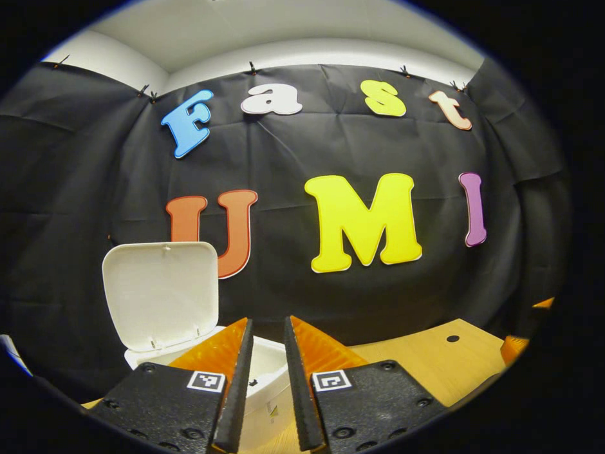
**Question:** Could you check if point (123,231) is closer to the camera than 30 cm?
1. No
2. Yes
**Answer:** 1

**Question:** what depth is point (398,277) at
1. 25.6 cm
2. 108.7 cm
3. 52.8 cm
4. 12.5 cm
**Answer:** 3

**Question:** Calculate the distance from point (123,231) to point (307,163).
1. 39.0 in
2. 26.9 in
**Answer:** 2

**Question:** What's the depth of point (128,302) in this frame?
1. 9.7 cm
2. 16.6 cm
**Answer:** 2

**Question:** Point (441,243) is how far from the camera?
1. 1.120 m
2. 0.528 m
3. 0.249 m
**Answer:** 2

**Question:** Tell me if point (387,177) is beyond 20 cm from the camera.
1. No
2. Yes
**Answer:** 2

